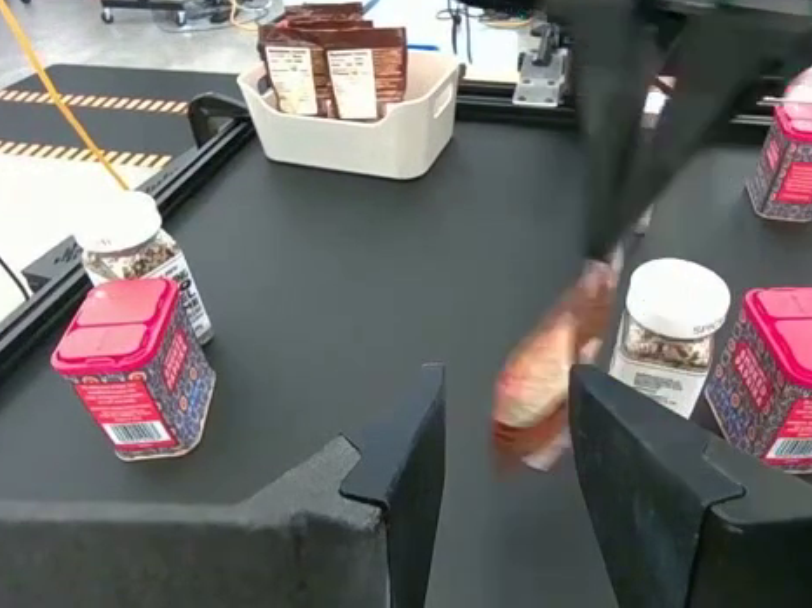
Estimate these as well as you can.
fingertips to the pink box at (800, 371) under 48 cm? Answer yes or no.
yes
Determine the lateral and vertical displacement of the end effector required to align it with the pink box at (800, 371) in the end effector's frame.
14.9 cm to the right and 6.4 cm down
